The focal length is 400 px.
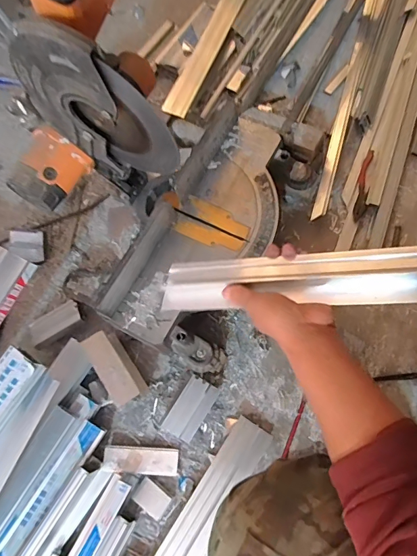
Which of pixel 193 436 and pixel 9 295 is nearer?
pixel 9 295

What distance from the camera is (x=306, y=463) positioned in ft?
1.330

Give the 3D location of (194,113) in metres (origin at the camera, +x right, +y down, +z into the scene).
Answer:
(-0.033, -0.408, 0.996)

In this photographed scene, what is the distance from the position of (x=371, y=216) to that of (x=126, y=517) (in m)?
0.754

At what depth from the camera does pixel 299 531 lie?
0.335m

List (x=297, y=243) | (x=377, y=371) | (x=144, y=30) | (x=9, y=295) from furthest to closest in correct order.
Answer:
(x=144, y=30)
(x=297, y=243)
(x=377, y=371)
(x=9, y=295)

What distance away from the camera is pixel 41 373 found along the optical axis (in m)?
0.641

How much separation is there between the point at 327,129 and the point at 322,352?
0.742m

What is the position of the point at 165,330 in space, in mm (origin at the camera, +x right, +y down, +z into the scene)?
(-73, 90, 714)

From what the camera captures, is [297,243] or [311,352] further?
[297,243]

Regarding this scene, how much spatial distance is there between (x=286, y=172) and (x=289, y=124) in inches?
3.88

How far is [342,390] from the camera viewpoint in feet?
1.187

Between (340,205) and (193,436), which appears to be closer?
(193,436)

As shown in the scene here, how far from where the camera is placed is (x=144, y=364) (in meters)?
0.830

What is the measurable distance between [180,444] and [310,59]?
3.177 feet

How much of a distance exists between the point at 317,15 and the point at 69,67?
34.60 inches

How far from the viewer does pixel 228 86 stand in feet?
3.296

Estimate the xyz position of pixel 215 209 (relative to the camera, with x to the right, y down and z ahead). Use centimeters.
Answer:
(1.6, -13.3, 77.5)

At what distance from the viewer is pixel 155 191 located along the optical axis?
2.576ft

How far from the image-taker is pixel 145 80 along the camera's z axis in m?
0.587

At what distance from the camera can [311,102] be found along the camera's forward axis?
974 mm

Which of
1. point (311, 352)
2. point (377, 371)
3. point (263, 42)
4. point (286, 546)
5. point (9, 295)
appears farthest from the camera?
point (263, 42)

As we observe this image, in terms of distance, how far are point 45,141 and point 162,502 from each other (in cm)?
66.0
